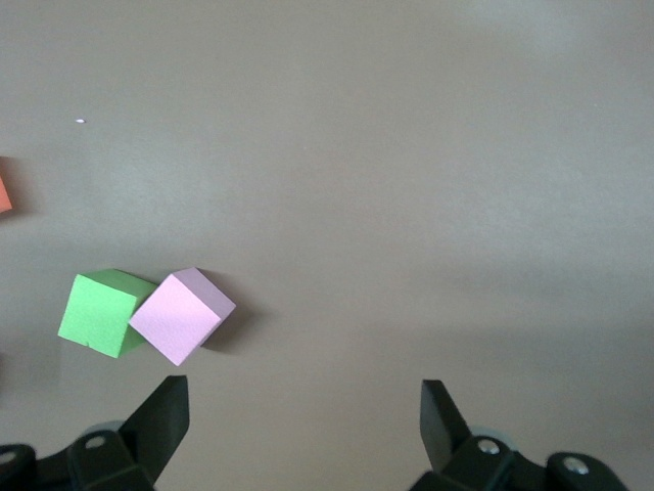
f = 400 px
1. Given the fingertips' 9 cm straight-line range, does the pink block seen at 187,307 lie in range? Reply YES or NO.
NO
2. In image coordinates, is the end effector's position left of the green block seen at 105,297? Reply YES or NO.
NO
